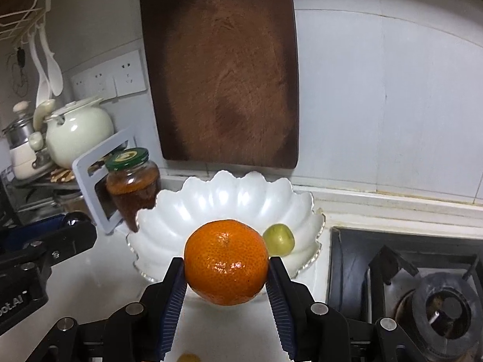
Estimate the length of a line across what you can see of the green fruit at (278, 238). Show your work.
Physical size ≈ 4.6 cm
Edges: (273, 224), (285, 255)
Size in pixels = √((285 − 273)² + (255 − 224)²) = 33 px
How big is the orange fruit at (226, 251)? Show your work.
Physical size ≈ 4.1 cm
Edges: (226, 220), (226, 305)
Size in pixels = 305 − 220 = 85 px
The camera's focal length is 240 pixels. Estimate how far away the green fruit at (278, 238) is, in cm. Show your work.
Distance from the camera = focal length × physical size / size in pixels = 240 × 4.6 / 33 = 33.5 cm
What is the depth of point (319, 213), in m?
0.322
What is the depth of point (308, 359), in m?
0.060
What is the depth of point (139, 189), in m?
0.387
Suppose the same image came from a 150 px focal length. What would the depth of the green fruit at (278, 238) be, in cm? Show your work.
Distance from the camera = focal length × physical size / size in pixels = 150 × 4.6 / 33 = 20.9 cm
